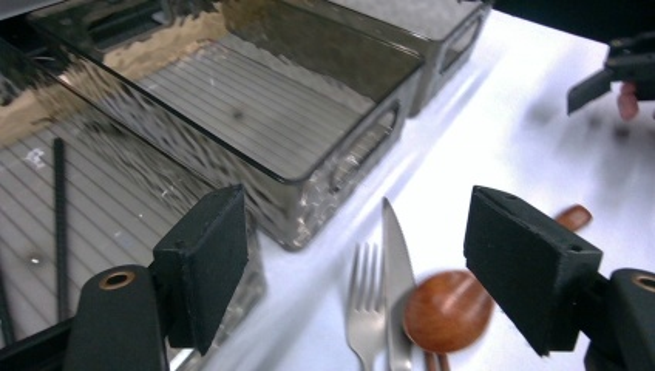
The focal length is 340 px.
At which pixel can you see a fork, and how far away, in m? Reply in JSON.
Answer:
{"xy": [365, 305], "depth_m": 0.205}

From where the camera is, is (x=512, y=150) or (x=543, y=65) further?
(x=543, y=65)

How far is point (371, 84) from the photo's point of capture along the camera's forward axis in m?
0.290

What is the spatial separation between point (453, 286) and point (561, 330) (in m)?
0.135

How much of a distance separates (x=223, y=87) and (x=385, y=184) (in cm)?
18.5

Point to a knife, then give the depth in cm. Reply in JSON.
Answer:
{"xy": [396, 271], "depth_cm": 22.0}

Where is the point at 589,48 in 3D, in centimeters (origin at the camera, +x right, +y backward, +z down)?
(33.0, -42.0, -17.3)

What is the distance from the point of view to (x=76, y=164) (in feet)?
0.837

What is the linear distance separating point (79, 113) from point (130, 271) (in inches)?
8.15

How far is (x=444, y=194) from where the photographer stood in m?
0.264

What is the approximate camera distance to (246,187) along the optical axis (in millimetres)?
198

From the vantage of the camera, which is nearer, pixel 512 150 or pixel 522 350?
pixel 522 350

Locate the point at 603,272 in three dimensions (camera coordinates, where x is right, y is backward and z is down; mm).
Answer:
(192, -231, 61)

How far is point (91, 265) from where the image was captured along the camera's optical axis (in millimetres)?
208

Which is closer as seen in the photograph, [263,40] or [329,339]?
[329,339]

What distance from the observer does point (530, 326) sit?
74 millimetres

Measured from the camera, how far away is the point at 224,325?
17.7 cm

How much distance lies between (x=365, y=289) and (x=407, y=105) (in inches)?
5.53

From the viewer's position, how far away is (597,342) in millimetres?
63
